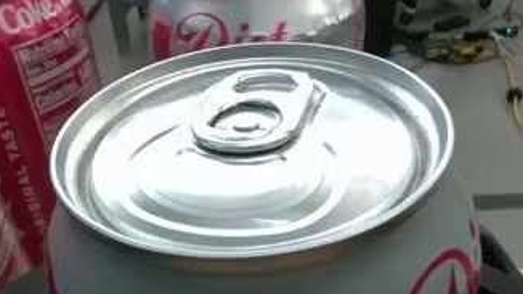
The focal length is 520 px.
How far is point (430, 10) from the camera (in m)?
3.144
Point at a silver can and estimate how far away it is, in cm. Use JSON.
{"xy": [262, 245], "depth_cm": 6.5}
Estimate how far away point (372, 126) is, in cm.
8.1
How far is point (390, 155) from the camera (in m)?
0.076
